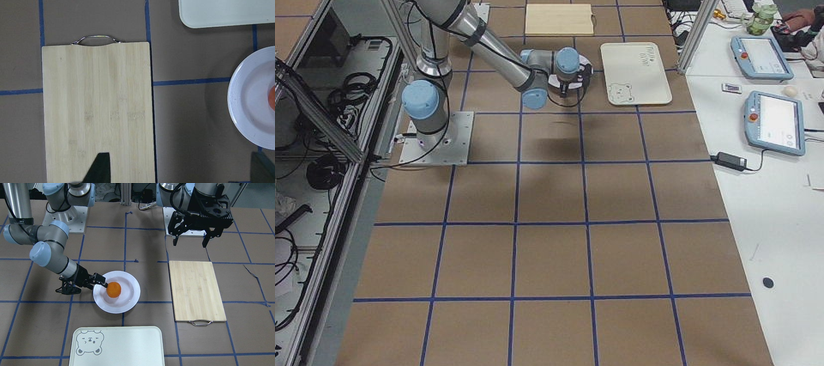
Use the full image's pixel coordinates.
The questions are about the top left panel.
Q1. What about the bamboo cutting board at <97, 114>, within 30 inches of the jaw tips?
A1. yes

